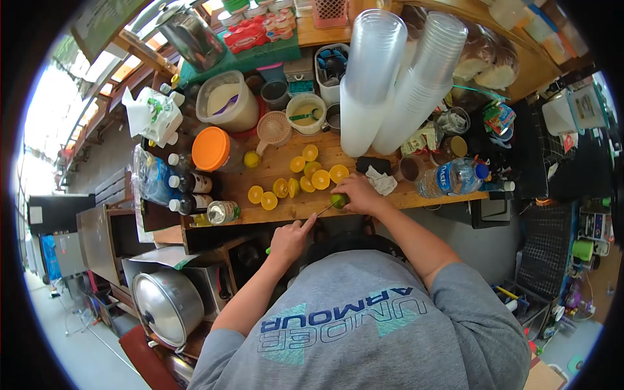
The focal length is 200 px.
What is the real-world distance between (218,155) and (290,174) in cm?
24.8

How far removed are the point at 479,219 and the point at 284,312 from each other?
3.506 feet

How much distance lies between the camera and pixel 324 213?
0.653 meters

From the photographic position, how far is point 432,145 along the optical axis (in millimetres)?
491

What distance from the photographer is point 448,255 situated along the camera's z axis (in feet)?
1.144

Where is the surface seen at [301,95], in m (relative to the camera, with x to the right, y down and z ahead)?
(-0.063, -0.319, 0.539)

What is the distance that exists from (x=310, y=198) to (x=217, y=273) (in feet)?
1.760

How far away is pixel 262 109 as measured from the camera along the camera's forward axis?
0.627 metres

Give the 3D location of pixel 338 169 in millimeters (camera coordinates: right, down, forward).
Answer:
(50, -98, 603)

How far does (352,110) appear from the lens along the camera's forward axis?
334 millimetres

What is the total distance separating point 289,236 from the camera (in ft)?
1.534

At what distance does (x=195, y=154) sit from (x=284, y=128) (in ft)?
0.938

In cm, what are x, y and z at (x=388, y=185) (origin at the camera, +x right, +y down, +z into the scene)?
(19.8, -4.8, 58.2)

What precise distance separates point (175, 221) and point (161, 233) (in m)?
0.410

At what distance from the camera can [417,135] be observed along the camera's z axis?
503mm

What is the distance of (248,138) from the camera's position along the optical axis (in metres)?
0.654

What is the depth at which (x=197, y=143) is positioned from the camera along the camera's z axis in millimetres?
482

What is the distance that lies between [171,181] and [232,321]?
15.27 inches
